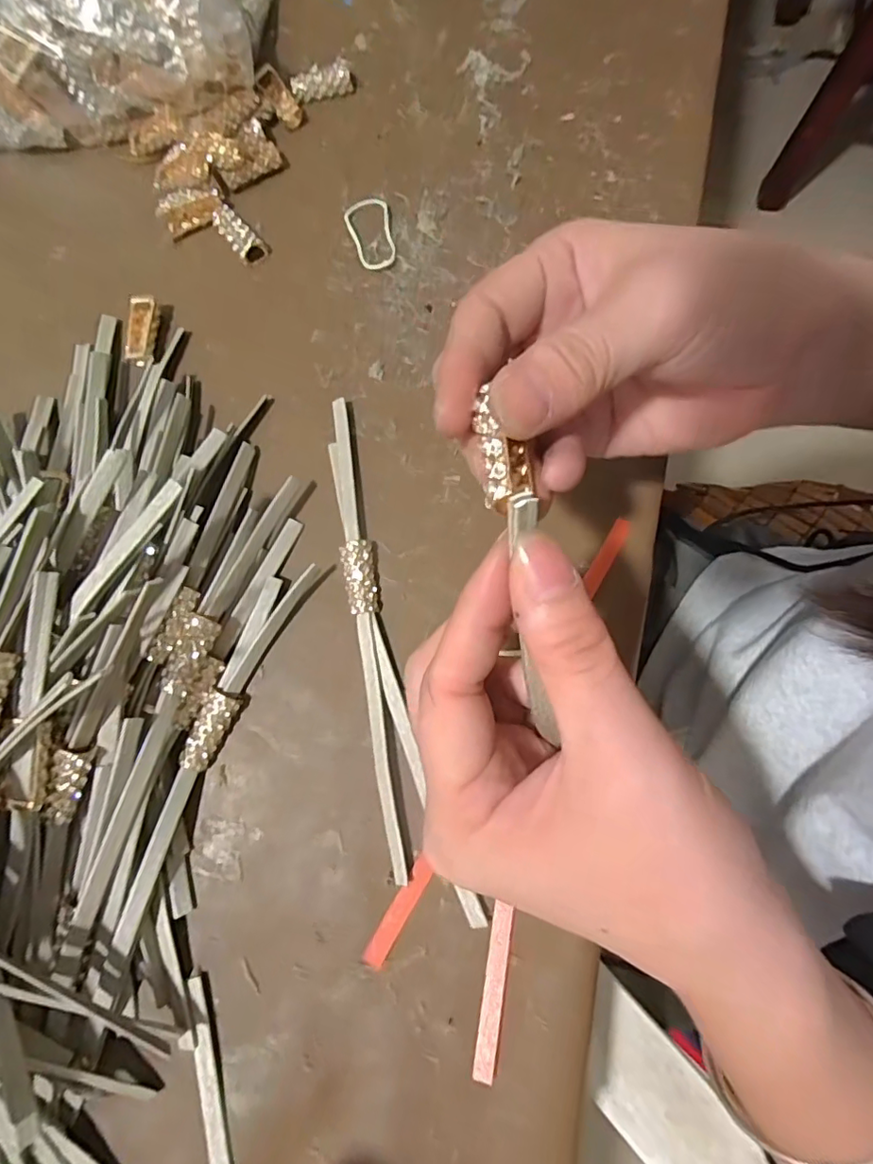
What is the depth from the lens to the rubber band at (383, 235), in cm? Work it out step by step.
Edge pixels: (361, 199), (385, 270)
Real span across the line of sight ≈ 4.2 cm
Apparent span = √((385 - 361)² + (270 - 199)²) = 75 px
Focal length ≈ 550 px
Depth = focal length × real span / apparent span = 550 × 4.2 / 75 = 30.8 cm
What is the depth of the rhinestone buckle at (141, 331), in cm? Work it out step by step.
Edge pixels: (146, 296), (137, 366)
Real span across the line of sight ≈ 3.8 cm
Apparent span = √((146 - 137)² + (366 - 296)²) = 71 px
Depth = focal length × real span / apparent span = 550 × 3.8 / 71 = 29.4 cm
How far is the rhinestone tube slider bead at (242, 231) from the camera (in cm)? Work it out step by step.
Edge pixels: (214, 210), (261, 260)
Real span across the line of sight ≈ 3.8 cm
Apparent span = √((261 - 214)² + (260 - 210)²) = 69 px
Depth = focal length × real span / apparent span = 550 × 3.8 / 69 = 30.3 cm
